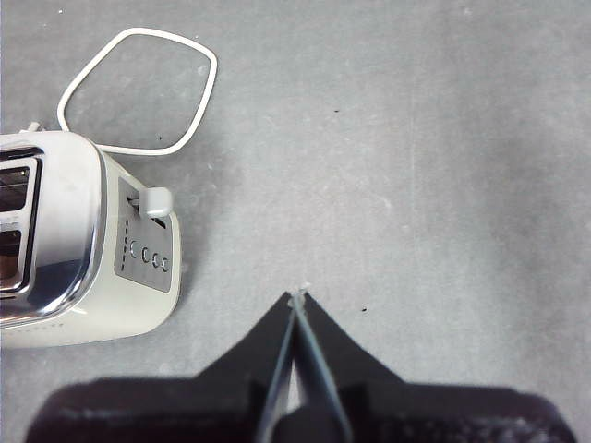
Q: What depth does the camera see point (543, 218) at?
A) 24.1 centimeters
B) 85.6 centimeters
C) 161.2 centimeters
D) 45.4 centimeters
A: D
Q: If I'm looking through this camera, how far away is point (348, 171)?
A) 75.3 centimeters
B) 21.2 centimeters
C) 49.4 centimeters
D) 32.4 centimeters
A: C
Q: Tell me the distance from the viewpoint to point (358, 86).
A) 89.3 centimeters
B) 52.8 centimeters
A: B
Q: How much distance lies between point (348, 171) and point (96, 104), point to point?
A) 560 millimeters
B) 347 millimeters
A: B
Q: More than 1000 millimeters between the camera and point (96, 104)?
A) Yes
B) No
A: B
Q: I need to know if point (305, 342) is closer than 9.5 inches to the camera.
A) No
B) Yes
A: B
